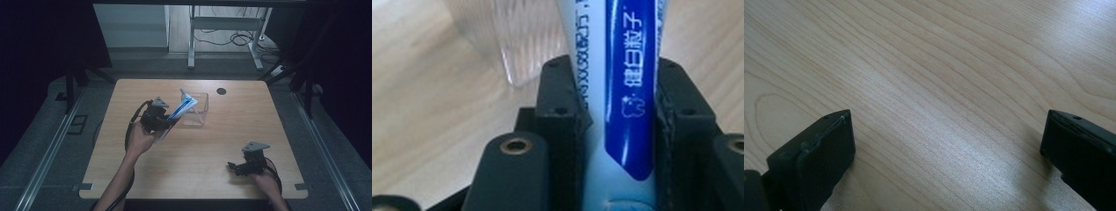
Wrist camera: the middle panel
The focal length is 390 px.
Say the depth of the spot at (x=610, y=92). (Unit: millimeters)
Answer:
I'd estimate 85 millimeters.
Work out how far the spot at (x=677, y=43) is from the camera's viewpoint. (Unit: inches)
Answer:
Roughly 11.5 inches.
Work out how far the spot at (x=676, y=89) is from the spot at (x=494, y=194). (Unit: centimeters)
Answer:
4.9 centimeters or so.
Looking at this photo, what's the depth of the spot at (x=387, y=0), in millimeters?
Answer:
Looks like 304 millimeters.
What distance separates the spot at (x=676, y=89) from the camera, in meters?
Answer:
It's about 0.089 meters away.
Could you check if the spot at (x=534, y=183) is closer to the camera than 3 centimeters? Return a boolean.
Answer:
False
